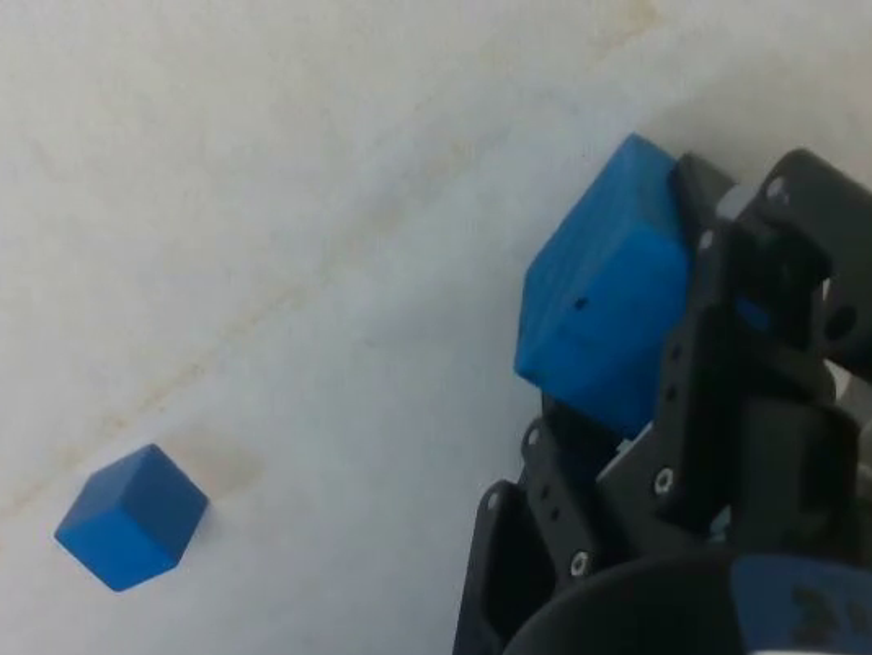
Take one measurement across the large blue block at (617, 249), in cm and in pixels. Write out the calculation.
Real size ≈ 6.6 cm
Edge pixels: (572, 405), (648, 143)
Apparent size = √((648 - 572)² + (405 - 143)²) = 273 px
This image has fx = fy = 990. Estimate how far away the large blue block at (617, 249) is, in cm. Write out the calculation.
Distance from the camera = focal length · real size / apparent size = 990 · 6.6 / 273 = 23.9 cm
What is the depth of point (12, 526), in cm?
34.5
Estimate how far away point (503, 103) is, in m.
0.25
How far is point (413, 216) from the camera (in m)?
0.27
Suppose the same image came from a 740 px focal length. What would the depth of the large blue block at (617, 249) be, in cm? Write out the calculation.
Distance from the camera = focal length · real size / apparent size = 740 · 6.6 / 273 = 17.9 cm
